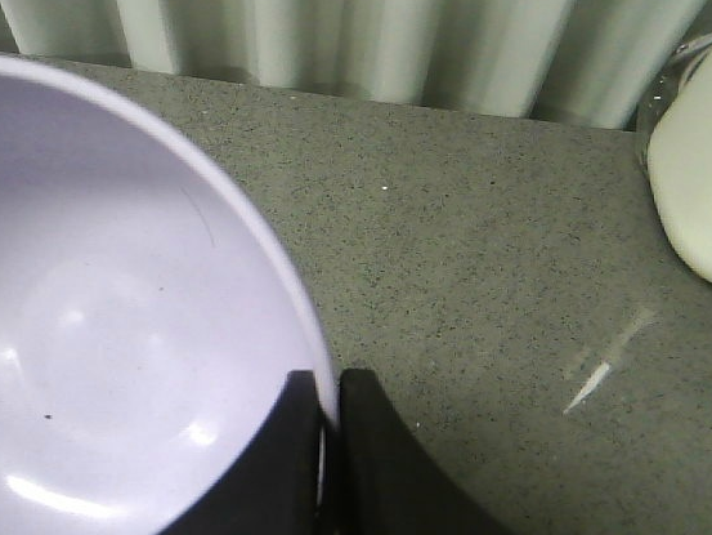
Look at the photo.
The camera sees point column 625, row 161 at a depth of 25.9 in.
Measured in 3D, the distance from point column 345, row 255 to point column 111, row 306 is 15.9 in.
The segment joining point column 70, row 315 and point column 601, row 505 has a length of 16.5 in.
